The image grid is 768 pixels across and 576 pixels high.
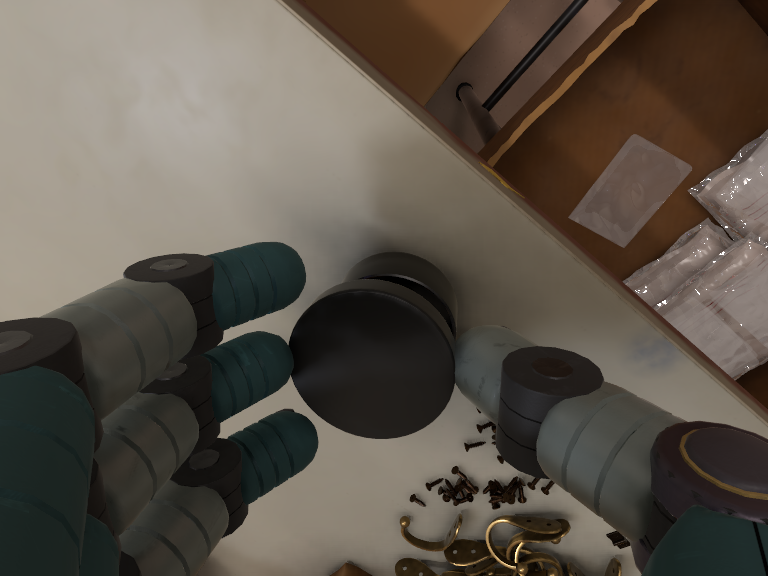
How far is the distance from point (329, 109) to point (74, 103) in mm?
117

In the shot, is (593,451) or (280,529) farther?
(280,529)

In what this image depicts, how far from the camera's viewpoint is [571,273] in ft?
0.76

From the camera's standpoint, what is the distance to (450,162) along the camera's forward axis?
0.702 ft

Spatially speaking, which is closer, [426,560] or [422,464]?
[422,464]

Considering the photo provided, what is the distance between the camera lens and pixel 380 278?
9.67 inches

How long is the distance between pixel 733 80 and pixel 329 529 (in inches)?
17.42

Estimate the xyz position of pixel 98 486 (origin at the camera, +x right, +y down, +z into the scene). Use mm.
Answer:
(-68, 48, 122)

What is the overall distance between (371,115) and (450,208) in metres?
0.05

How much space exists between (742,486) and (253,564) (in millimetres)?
378

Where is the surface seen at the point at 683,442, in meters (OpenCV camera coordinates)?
(0.073, 0.038, 0.125)

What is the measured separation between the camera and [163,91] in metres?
0.22

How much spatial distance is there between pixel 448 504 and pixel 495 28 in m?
0.78

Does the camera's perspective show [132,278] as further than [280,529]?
No

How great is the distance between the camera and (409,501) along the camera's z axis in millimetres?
329

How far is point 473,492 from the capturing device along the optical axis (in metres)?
0.30

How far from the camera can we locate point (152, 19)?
20.4 cm

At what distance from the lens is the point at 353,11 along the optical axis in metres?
0.42

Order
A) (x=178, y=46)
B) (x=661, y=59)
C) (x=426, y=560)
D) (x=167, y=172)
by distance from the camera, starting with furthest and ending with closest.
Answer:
(x=661, y=59), (x=426, y=560), (x=167, y=172), (x=178, y=46)

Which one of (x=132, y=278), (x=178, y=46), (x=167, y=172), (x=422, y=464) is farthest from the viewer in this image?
(x=422, y=464)

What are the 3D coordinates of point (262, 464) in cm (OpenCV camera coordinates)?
(-4.5, 6.6, 18.9)

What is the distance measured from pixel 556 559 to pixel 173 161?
0.33 meters

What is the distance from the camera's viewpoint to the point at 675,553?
102 millimetres
